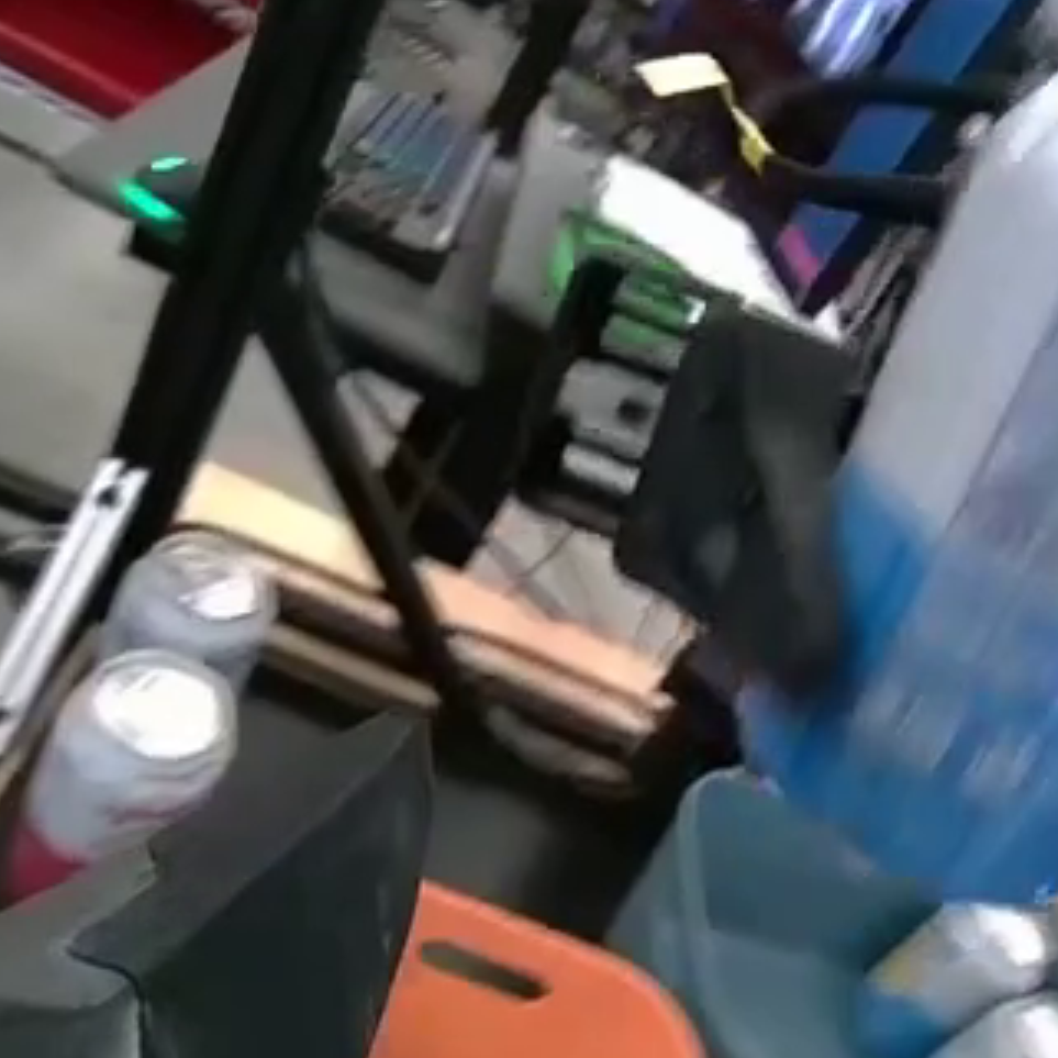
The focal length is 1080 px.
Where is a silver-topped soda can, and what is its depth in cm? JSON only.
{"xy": [970, 957], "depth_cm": 58.4}
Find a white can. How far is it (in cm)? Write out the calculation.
Pixel: (196, 608)
Endpoints: (119, 586), (273, 620)
Size in pixels = √((273 - 119)² + (620 - 586)²) = 158 px
Physical size ≈ 6.5 cm
Distance = focal length · physical size / size in pixels = 1080 · 6.5 / 158 = 44.4 cm
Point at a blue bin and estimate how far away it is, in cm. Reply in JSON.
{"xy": [759, 921], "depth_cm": 65.8}
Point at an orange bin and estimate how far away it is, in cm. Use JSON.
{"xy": [538, 1053], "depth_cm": 45.5}
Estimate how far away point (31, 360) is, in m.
1.95
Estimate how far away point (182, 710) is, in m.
0.42
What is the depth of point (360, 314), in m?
0.85
